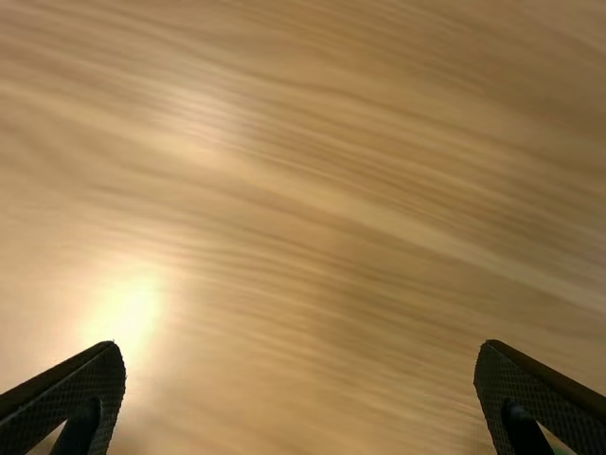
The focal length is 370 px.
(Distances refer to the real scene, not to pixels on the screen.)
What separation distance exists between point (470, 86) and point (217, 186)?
166 mm

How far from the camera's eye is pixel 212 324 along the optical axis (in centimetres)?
21.4

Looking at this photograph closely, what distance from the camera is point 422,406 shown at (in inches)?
8.21

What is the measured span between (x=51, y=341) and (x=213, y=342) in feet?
0.32

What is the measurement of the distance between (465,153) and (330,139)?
0.266ft

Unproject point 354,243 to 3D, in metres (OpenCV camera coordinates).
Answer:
(0.034, 0.008, 0.217)

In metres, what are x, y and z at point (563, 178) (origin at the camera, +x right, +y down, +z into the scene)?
(0.160, -0.030, 0.218)

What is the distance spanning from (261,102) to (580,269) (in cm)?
21.4

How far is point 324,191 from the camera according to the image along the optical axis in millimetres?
219

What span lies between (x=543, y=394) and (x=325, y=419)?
6.43 inches

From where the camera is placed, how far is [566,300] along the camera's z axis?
212mm

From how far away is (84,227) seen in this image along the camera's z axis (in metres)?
0.22

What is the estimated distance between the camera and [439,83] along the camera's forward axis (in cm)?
22.3

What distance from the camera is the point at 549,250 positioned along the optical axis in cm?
21.5

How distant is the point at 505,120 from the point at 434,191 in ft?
0.20

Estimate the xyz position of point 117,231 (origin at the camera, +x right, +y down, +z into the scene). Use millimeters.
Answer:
(-107, 1, 220)

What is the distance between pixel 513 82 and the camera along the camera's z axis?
223 millimetres

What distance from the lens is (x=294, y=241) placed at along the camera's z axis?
21.7 cm
